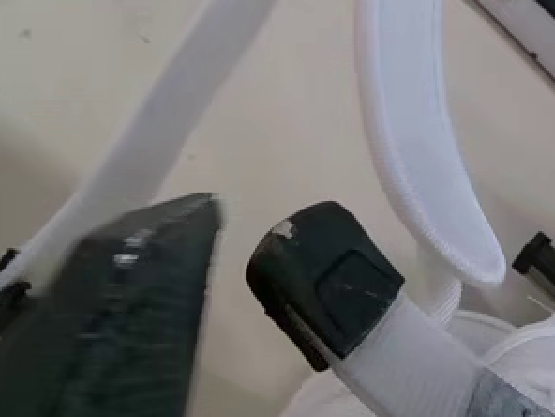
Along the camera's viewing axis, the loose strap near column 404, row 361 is 9.4 cm out.
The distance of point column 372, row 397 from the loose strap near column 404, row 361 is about 0.6 cm.
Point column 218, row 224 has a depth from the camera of 10.5 cm.
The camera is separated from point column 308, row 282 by 9.5 cm.
